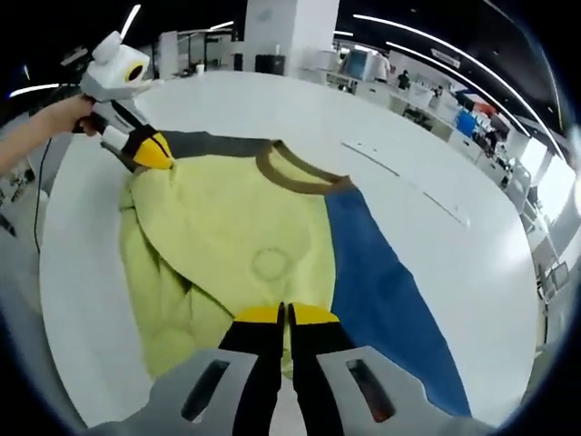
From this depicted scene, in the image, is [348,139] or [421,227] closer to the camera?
[421,227]

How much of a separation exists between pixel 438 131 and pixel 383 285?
4509 millimetres

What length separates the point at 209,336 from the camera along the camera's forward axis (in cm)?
10.4

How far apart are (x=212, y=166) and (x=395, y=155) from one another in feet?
1.129

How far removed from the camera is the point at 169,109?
434 mm

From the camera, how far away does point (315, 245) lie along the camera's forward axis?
6.79 inches

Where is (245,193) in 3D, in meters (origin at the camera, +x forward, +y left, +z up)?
(0.213, 0.047, 0.029)

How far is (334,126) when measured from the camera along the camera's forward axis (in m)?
0.390

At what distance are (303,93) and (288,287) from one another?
693mm

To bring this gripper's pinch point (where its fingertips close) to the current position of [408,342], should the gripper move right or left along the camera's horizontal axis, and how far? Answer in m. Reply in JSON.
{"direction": "right", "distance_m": 0.091}

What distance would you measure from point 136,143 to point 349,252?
0.260 meters

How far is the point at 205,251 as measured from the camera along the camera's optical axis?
15.2 centimetres

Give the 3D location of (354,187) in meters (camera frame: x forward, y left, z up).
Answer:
(0.227, -0.083, 0.039)

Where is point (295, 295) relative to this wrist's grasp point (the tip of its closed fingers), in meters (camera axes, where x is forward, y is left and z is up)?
(0.008, 0.005, -0.002)

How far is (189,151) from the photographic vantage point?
26.4 centimetres

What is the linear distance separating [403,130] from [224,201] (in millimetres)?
589

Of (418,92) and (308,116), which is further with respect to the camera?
(418,92)

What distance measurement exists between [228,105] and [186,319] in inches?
19.81

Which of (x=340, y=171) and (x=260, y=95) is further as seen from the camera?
(x=260, y=95)

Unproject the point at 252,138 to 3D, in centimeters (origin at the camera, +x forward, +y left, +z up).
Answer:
(29.5, 5.7, 13.3)

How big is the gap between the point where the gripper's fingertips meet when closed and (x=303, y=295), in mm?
9

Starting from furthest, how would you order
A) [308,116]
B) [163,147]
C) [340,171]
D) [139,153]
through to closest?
[308,116], [340,171], [163,147], [139,153]

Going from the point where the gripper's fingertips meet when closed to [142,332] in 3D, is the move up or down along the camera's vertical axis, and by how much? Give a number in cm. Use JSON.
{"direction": "down", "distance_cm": 3.3}

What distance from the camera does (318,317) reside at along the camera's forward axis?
0.290 feet

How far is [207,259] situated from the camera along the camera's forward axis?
145mm

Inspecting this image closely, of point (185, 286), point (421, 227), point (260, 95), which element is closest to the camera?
point (185, 286)

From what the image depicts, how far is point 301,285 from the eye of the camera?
0.142 meters
